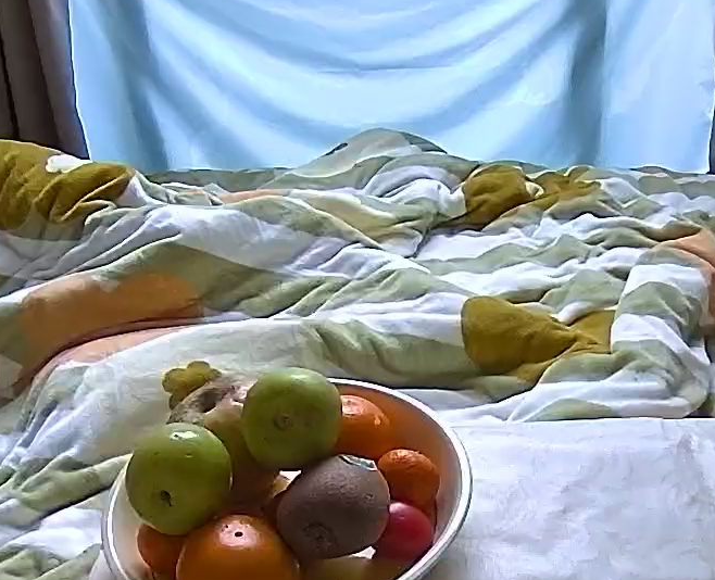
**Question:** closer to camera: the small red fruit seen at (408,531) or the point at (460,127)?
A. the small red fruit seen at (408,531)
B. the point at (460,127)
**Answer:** A

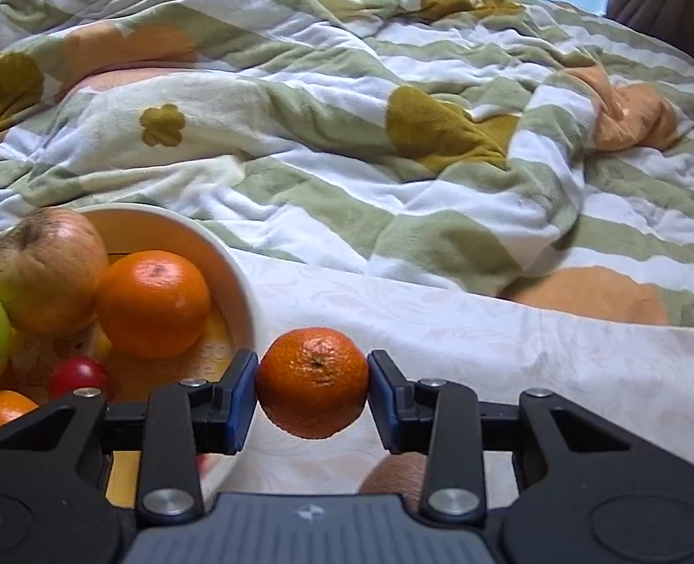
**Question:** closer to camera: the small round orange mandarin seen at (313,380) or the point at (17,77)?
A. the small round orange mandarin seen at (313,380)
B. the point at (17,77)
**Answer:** A

